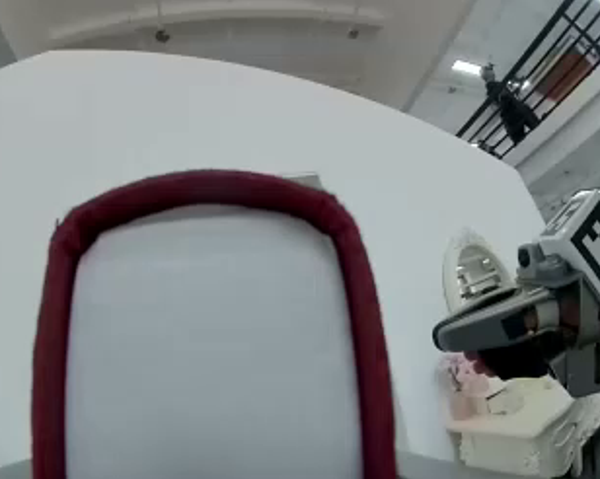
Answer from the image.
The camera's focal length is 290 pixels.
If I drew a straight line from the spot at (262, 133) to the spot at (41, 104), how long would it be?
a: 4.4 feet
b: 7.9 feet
a
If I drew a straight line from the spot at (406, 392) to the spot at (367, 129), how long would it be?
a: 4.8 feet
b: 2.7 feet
a
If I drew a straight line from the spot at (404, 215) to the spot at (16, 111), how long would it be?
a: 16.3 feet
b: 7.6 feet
b
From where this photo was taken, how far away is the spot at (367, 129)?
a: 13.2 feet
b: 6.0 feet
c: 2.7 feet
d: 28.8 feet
b
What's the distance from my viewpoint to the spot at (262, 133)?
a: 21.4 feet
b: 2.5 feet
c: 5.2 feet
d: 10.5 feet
c
